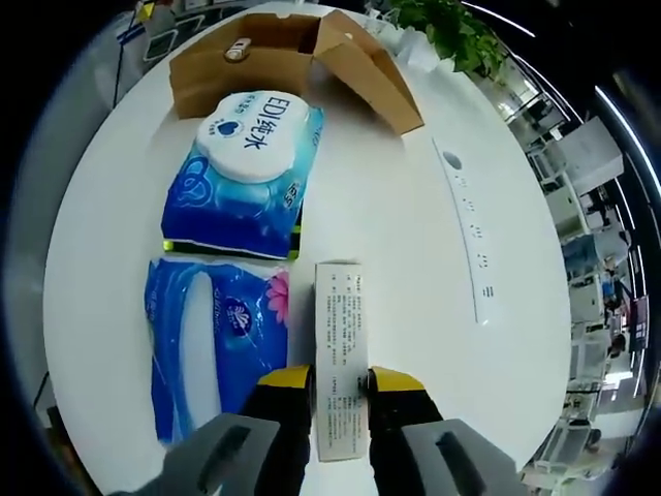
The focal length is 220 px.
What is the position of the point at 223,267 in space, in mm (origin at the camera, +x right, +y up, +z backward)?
(-63, 0, -104)

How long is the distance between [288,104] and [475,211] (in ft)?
0.937

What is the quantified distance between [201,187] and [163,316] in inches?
3.01

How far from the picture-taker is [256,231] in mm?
127

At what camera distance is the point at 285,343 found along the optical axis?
11.6 cm

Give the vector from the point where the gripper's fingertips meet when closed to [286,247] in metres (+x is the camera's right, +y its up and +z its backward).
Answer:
(-0.049, 0.068, -0.016)

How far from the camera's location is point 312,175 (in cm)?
19.9

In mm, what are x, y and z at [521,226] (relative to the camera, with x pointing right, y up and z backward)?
(373, 82, -336)

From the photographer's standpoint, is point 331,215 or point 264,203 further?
point 331,215

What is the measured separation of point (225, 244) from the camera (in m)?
0.130

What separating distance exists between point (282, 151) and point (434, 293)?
0.191 meters

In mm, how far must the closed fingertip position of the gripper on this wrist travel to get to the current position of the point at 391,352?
67

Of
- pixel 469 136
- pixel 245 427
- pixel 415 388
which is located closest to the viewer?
pixel 245 427

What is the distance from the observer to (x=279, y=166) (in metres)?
0.116

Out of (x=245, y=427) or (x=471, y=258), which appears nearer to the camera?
(x=245, y=427)

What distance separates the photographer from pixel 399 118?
213mm

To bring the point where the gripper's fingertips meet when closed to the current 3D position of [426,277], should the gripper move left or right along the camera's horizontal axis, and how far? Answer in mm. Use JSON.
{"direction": "right", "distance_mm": 75}

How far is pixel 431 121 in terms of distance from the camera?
31.2cm

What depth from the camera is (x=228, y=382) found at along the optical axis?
8.6 centimetres

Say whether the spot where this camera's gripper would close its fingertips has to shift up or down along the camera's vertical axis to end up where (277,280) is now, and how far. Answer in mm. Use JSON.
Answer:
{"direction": "up", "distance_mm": 47}

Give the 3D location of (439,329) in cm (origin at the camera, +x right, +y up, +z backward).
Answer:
(10.1, -6.5, -20.4)

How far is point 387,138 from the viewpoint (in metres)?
0.251

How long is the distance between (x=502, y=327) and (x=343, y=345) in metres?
0.271

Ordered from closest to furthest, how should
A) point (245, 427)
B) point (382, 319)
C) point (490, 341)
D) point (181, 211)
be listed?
point (245, 427), point (181, 211), point (382, 319), point (490, 341)

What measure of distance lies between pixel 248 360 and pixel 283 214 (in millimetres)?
90

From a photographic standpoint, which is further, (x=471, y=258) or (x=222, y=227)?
(x=471, y=258)

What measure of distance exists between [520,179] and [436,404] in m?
0.603
